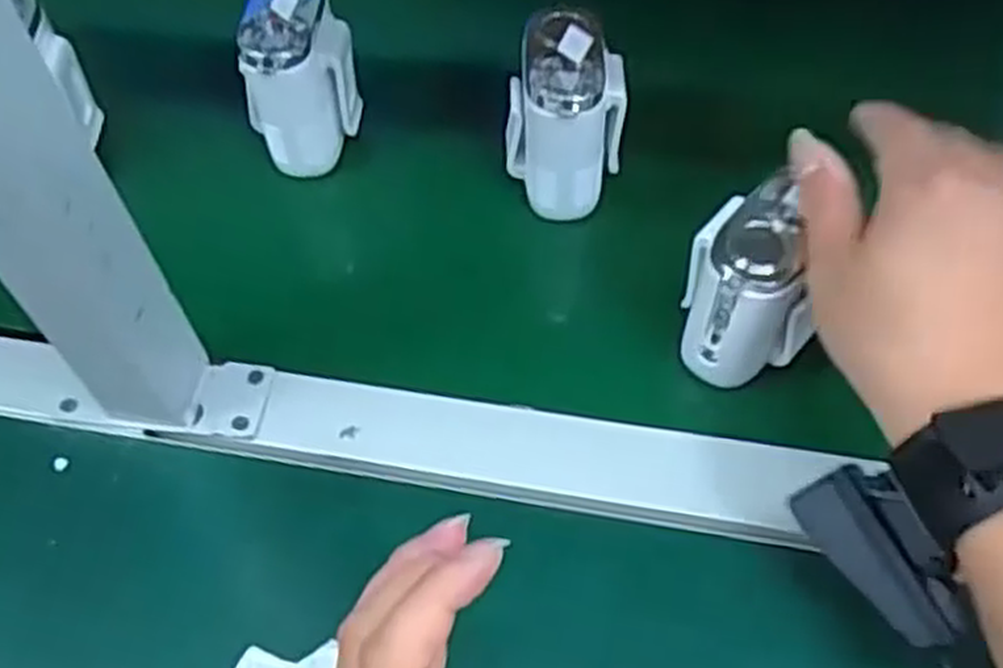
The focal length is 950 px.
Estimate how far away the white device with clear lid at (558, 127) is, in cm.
45.9
